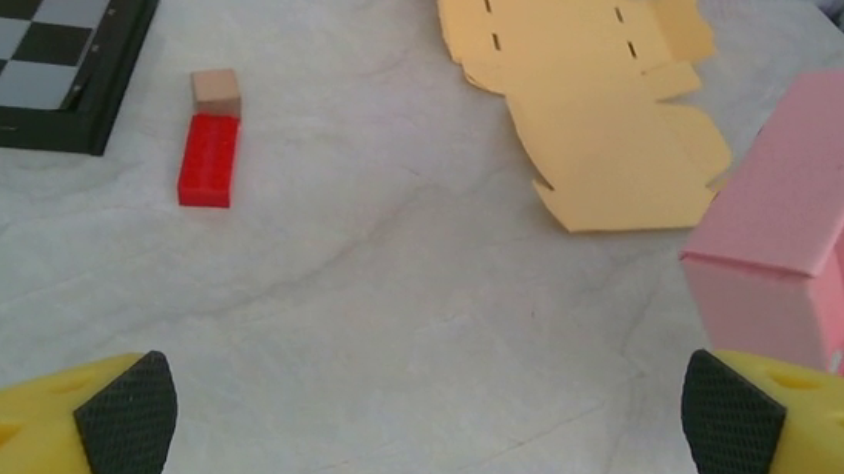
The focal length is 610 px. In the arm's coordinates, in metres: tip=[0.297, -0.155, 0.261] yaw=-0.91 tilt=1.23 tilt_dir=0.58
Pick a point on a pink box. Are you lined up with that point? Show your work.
Pink box: pixel (803, 260)
Going straight down, the gripper lands: below the picture
Offset right in the picture ≈ 0.117 m
Offset up in the picture ≈ 0.059 m
Picture right, in the arm's axes = (cos(yaw), sin(yaw)) = (cos(-0.91), sin(-0.91)) = (0.614, -0.790)
Picture up, in the arm's axes = (-sin(yaw), cos(yaw)) = (0.790, 0.614)
Move = offset right × picture right + offset up × picture up = 0.117 × (0.614, -0.790) + 0.059 × (0.790, 0.614) = (0.118, -0.056) m
Goal = tip + move = (0.297, -0.155) + (0.118, -0.056) = (0.415, -0.211) m
Length of the move = √(0.118² + (-0.056)²) = 0.131 m
Lined up (within 0.02 m)? 0.131 ≥ 0.02, so no
